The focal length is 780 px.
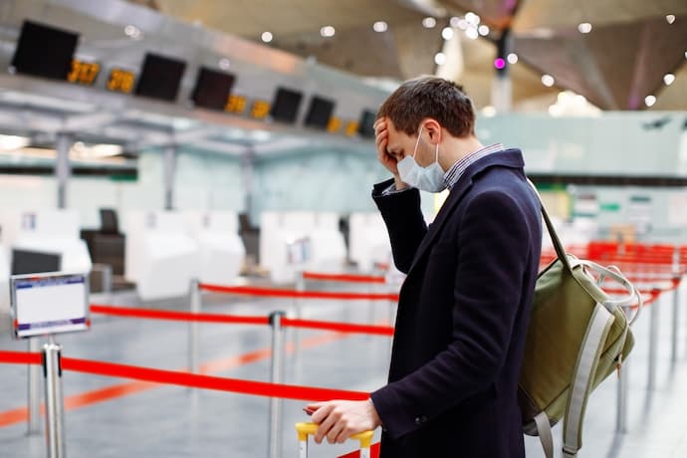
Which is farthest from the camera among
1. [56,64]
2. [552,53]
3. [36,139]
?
[552,53]

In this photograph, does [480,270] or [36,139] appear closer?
[480,270]

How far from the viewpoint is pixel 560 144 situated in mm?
31297

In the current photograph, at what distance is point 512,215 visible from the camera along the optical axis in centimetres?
186

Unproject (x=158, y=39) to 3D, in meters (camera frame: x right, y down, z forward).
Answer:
(-3.52, -3.61, 14.82)

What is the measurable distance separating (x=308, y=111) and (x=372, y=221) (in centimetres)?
385

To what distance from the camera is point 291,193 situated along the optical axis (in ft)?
82.9

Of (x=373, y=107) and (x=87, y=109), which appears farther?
(x=373, y=107)

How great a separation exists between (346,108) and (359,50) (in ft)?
38.1

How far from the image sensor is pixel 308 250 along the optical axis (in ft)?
32.0

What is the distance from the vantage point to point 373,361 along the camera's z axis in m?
8.34

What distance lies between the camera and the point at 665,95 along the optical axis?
38.2 m

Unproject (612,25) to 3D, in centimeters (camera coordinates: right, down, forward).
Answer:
(1220, -922, 3525)

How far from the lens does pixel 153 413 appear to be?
606 cm

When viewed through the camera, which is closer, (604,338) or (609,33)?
(604,338)

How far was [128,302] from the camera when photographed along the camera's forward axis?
1133 centimetres

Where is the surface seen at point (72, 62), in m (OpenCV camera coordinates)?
(-4.61, -2.83, 13.22)

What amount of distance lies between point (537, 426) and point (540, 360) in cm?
19

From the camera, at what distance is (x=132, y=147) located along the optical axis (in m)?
19.5

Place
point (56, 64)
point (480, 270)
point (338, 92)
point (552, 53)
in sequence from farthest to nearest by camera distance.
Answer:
1. point (552, 53)
2. point (338, 92)
3. point (56, 64)
4. point (480, 270)

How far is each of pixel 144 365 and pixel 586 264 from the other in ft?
19.6

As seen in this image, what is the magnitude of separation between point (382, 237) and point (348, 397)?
47.6 feet

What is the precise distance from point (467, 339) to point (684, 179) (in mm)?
30896
